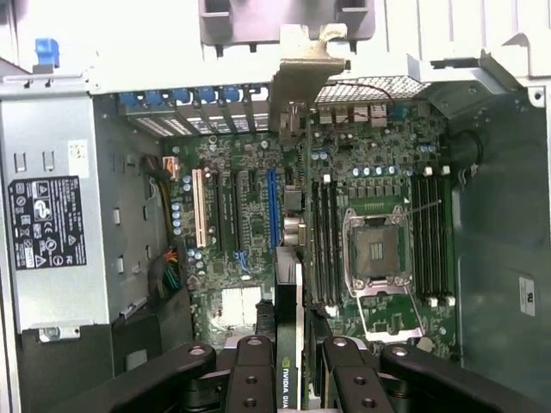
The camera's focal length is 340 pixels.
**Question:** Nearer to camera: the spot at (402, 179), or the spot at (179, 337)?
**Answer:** the spot at (179, 337)

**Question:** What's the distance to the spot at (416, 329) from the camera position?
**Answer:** 348 mm

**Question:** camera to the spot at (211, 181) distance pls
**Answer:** 381 mm

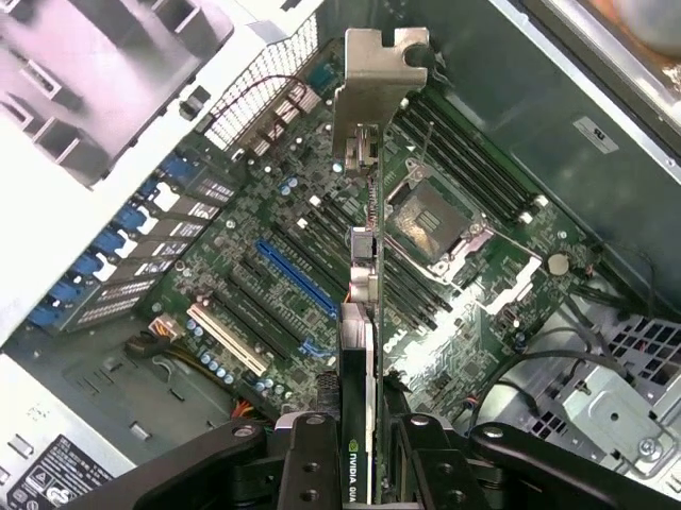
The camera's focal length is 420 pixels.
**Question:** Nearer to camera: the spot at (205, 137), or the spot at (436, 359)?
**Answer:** the spot at (205, 137)

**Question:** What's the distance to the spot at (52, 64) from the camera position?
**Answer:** 378 mm

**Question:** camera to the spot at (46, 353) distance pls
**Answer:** 252 mm

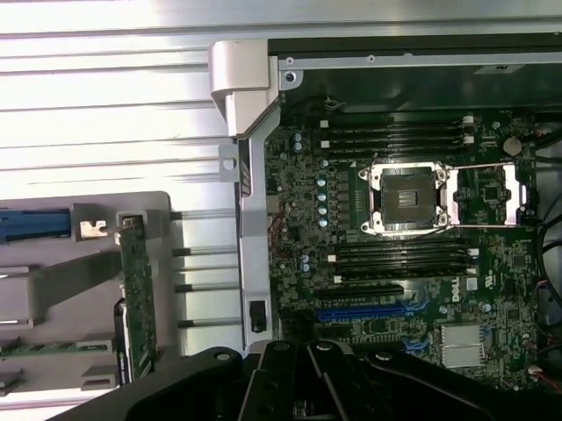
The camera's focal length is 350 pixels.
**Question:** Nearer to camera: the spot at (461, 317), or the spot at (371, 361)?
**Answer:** the spot at (371, 361)

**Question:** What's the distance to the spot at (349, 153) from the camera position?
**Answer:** 357 mm

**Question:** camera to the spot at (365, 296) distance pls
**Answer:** 360 mm

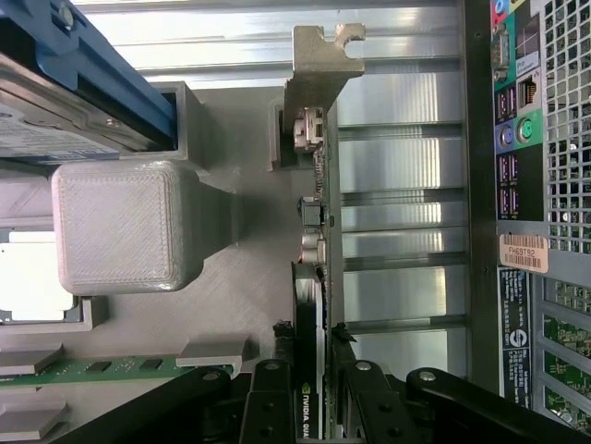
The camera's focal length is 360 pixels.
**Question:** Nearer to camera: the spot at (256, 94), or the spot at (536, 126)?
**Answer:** the spot at (536, 126)

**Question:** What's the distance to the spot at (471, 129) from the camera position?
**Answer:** 205 mm

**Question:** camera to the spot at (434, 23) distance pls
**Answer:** 219 mm

